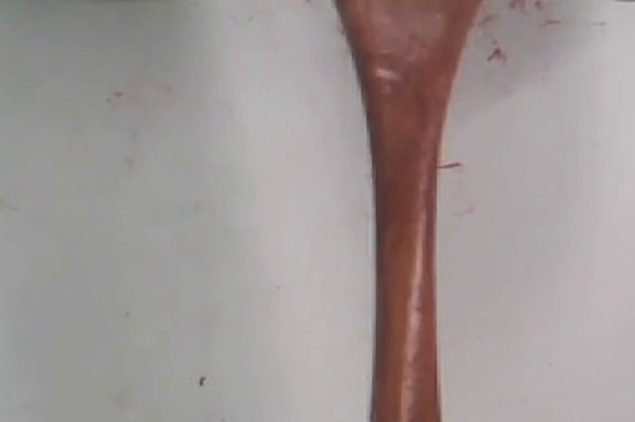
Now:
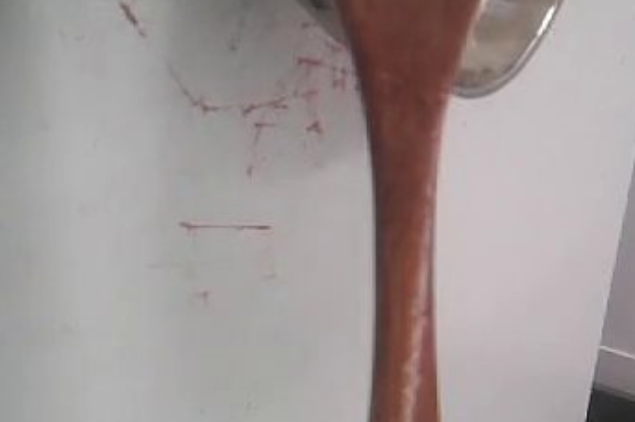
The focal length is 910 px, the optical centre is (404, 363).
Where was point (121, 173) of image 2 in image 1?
[306, 138]
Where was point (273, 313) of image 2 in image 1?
[472, 247]
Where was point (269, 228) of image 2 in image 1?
[458, 165]
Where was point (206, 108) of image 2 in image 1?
hidden
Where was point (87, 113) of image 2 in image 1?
[267, 88]
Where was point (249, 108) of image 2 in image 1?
hidden
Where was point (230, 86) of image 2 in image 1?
hidden
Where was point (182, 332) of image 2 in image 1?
hidden
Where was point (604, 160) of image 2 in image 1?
out of view
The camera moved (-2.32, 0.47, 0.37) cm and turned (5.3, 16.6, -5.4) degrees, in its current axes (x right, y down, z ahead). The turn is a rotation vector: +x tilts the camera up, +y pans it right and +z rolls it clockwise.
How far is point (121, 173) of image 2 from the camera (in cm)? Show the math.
In image 1: (306, 138)
Lens distortion: small
Without the rotation = (306, 138) rotated by (-5.3, -16.6, 5.4) degrees = (47, 191)
Disparity in x = 47 - 121 = -74 px
Pixels from centre = 47 - 404 = -357 px
Depth = (focal length * move right - pixels from centre * move ahead) / disparity = (910 * (-2.32) - (-357) * 0.37) / (-74) = (-2111.2 - (-132.09)) / (-74) = -1979.11 / (-74) = 26.7 cm
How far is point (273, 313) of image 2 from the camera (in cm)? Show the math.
In image 1: (472, 247)
Lens distortion: small
Without the rotation = (472, 247) rotated by (-5.3, -16.6, 5.4) degrees = (213, 325)
Disparity in x = 213 - 273 = -60 px
Pixels from centre = 213 - 404 = -191 px
Depth = (focal length * move right - pixels from centre * move ahead) / disparity = (910 * (-2.32) - (-191) * 0.37) / (-60) = (-2111.2 - (-70.67)) / (-60) = -2040.53 / (-60) = 34.0 cm
